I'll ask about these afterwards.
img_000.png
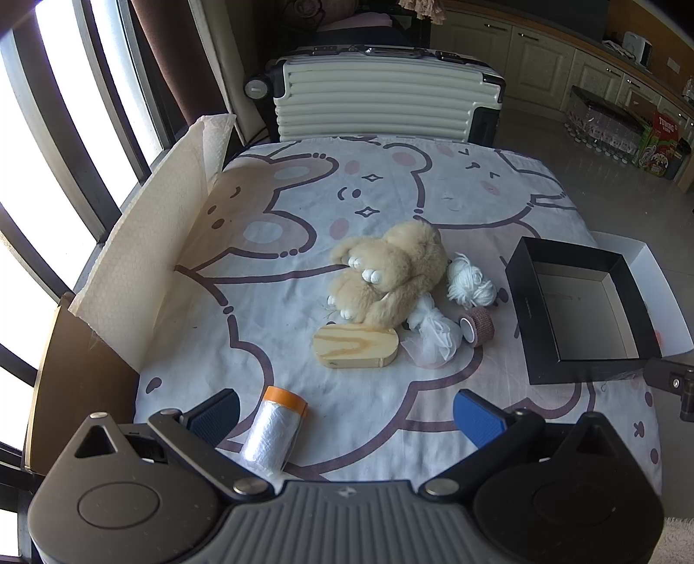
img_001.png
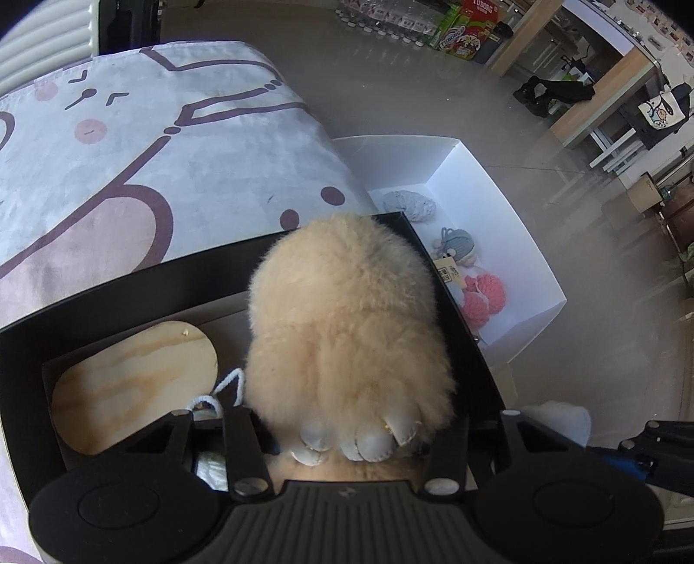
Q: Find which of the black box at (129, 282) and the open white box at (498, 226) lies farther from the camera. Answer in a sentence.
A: Of the black box at (129, 282) and the open white box at (498, 226), the one sitting further away is the open white box.
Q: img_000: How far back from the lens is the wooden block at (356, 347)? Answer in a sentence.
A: The distance from the camera to the wooden block at (356, 347) comes out to 34.7 cm.
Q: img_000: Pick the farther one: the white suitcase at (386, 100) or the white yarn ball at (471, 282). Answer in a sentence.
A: From the camera's viewpoint, the farther of the white suitcase at (386, 100) and the white yarn ball at (471, 282) is the white suitcase.
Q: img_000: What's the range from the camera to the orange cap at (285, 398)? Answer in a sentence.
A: From the lens, the orange cap at (285, 398) is about 30.5 cm away.
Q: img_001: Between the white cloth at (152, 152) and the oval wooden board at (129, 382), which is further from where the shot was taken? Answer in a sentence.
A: Comparing the oval wooden board at (129, 382) with the white cloth at (152, 152), the object at greater depth is the white cloth.
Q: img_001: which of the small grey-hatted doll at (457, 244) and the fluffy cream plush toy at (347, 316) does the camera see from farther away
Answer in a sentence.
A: For the small grey-hatted doll at (457, 244) versus the fluffy cream plush toy at (347, 316), the deeper object is the small grey-hatted doll.
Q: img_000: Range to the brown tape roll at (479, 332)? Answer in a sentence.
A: The distance from the camera to the brown tape roll at (479, 332) is 33.5 cm.
